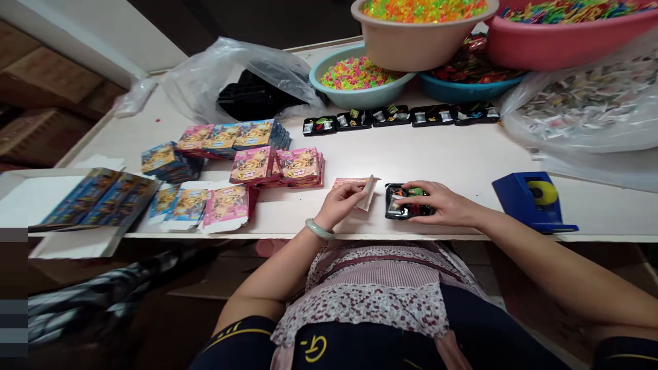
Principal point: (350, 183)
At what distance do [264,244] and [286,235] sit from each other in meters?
0.345

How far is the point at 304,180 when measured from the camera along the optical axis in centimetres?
42.9

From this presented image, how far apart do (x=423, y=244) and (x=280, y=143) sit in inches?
21.25

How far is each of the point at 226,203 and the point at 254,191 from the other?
0.075 meters

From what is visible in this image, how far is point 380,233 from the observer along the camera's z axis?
369 millimetres

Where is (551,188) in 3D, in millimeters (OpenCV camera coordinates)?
(352, 12, 287)

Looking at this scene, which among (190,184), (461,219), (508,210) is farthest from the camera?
(190,184)

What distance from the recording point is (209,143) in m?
0.462

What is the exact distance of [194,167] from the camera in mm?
545

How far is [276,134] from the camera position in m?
0.478

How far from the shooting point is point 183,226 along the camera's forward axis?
1.492 ft

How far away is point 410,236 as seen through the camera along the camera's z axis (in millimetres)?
344

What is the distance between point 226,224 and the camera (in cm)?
40.6

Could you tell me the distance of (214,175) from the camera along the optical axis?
21.27 inches

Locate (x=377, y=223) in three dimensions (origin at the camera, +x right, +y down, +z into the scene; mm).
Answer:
(62, 124, 381)

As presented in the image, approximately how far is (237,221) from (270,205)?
8.9cm

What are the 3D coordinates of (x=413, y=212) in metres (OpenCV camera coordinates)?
(0.122, 0.076, 0.324)

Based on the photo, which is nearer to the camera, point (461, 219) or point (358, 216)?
point (461, 219)

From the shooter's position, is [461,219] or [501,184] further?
[501,184]

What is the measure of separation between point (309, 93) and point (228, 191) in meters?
0.437

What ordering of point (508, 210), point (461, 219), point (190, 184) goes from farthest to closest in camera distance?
point (190, 184), point (508, 210), point (461, 219)

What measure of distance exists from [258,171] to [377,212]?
1.019 ft
